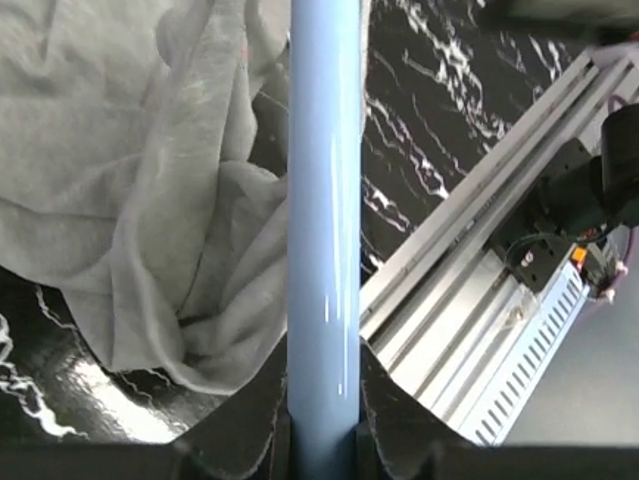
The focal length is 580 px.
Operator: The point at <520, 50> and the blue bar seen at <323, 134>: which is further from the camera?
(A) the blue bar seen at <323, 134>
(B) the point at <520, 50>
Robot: B
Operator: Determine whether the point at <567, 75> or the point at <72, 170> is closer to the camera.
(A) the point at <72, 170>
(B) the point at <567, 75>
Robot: A
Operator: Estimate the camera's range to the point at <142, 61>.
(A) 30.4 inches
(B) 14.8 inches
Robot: B
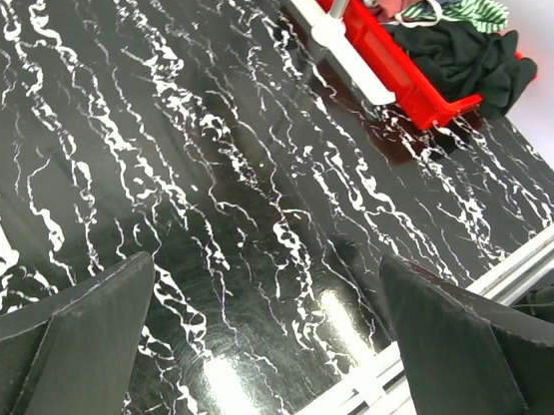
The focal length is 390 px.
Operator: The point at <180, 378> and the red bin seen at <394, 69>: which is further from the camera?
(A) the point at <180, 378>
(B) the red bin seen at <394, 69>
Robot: B
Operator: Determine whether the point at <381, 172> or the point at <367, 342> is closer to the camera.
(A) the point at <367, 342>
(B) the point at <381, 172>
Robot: A
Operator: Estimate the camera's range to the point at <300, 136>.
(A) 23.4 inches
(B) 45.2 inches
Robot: A
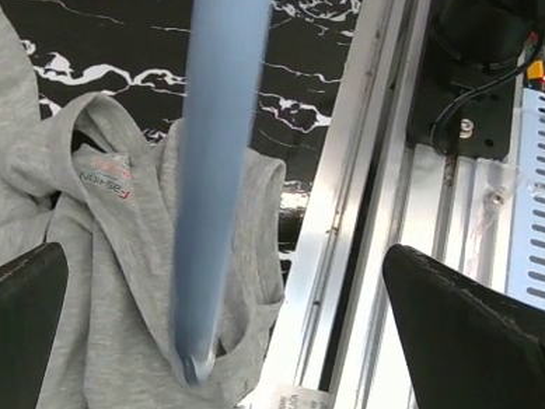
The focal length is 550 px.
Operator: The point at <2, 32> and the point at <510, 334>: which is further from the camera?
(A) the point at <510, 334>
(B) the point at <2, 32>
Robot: B
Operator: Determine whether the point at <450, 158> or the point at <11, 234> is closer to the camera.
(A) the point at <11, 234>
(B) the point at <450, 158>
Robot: A
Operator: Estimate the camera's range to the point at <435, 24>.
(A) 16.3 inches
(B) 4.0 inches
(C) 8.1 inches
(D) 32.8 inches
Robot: A
